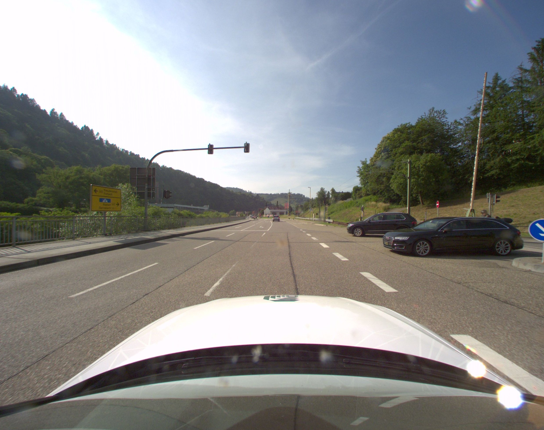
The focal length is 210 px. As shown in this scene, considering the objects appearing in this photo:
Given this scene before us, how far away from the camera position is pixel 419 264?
20.7ft

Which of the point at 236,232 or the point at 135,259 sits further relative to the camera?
the point at 236,232

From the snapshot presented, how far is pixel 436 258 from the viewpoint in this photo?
23.5ft

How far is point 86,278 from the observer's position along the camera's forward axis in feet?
17.9

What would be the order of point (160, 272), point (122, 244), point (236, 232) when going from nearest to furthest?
1. point (160, 272)
2. point (122, 244)
3. point (236, 232)

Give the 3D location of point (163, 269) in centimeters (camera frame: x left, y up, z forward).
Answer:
(312, -155, 624)

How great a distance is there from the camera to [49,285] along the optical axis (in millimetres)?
4846

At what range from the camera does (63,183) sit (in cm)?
7581

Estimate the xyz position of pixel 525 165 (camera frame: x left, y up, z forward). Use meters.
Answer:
(-35.59, 6.85, 28.76)

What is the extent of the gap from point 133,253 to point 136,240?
3491 mm

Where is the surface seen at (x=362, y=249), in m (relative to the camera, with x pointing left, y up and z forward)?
(-4.07, -1.51, 9.38)

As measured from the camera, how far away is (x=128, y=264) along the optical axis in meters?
6.84

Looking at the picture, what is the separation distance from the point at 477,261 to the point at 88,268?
39.2 ft

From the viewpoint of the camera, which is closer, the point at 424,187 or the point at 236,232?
the point at 236,232

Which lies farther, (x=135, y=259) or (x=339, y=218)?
(x=339, y=218)

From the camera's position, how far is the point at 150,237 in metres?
13.4

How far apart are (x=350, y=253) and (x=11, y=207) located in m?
91.6

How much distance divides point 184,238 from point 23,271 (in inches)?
340

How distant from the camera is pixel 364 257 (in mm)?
7499

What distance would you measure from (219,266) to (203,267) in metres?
0.48

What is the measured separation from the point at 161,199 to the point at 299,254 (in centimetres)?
1362

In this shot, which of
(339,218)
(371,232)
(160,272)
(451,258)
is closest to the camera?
(160,272)

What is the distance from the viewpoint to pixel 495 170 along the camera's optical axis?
103 feet
